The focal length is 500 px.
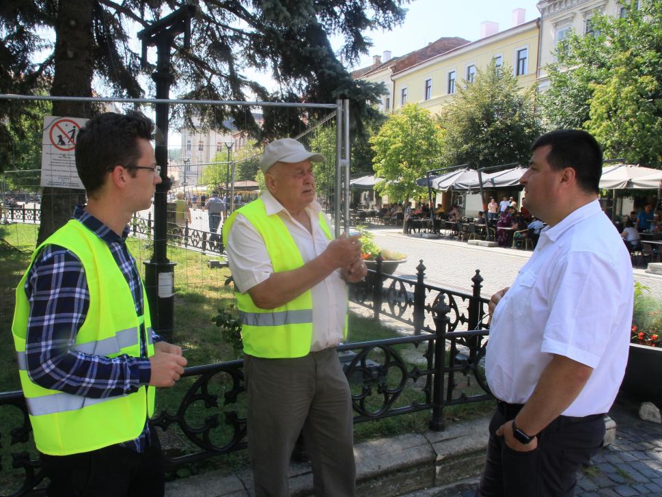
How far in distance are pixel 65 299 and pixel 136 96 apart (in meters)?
5.86

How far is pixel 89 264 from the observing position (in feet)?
4.63

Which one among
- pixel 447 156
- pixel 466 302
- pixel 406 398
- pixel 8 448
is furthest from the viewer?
pixel 447 156

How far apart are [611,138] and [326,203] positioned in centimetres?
1838

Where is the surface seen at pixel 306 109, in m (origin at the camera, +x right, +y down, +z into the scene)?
(-0.26, -1.46, 5.28)

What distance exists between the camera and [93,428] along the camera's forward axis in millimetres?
1454

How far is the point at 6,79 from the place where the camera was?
6.15m

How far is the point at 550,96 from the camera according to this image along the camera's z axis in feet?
85.8

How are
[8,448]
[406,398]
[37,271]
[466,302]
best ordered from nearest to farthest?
[37,271], [8,448], [406,398], [466,302]

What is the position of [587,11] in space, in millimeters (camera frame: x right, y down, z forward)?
(14546, -13427, 28743)

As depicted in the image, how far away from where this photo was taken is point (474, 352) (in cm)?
398

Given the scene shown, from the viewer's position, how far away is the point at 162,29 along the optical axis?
184 inches

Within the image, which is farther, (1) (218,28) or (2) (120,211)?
(1) (218,28)

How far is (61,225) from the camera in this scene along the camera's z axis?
4.11 m

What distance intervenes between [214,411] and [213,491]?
1.29m

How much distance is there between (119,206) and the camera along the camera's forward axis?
5.24ft

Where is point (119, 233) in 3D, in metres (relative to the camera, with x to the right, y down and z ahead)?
(-0.69, -0.05, 1.64)

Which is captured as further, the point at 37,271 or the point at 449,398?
the point at 449,398

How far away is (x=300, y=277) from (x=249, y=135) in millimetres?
3677

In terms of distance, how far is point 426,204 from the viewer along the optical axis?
32.3 meters

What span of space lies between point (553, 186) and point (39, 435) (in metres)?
1.93

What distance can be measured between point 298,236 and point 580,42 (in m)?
25.8

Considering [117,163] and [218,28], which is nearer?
[117,163]
